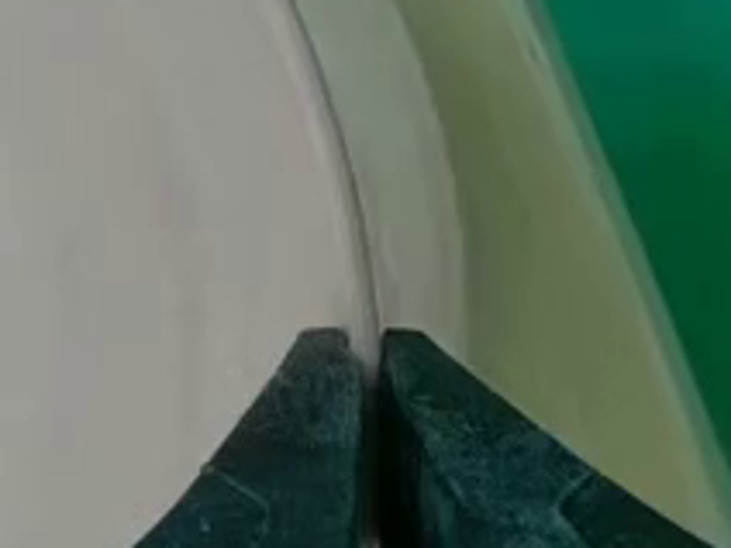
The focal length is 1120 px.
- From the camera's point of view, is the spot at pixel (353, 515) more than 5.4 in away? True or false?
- False
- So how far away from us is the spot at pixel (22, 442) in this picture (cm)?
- 13.7 cm
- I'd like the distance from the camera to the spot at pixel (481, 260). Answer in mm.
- 169 mm
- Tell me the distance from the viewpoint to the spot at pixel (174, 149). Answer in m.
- 0.124 m
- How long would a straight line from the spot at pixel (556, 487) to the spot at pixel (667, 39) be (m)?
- 0.249 m
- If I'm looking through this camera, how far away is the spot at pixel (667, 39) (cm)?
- 30.0 cm
